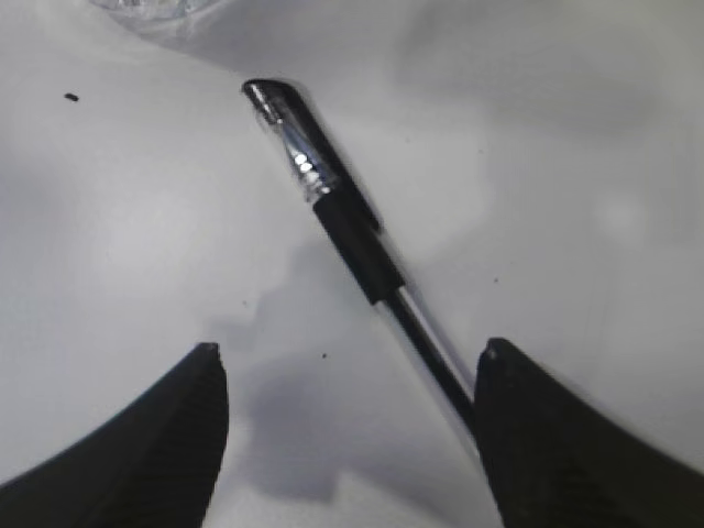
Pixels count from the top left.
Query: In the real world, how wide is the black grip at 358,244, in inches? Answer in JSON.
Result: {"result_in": 0.4}
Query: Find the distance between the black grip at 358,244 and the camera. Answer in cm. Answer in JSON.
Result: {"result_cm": 13.8}
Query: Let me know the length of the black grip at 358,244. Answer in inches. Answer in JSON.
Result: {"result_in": 1.2}
